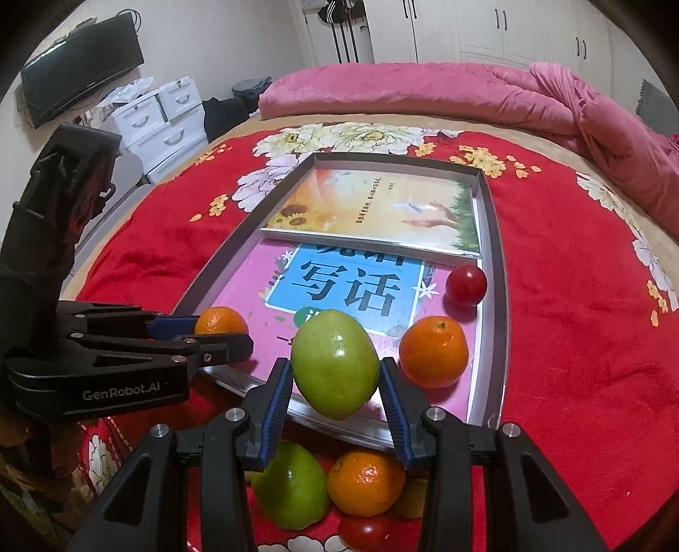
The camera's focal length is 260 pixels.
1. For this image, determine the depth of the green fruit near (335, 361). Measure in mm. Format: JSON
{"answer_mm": 100}
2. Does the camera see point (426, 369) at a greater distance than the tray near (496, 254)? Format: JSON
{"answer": false}
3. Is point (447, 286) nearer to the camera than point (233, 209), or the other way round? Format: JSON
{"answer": "point (447, 286)"}
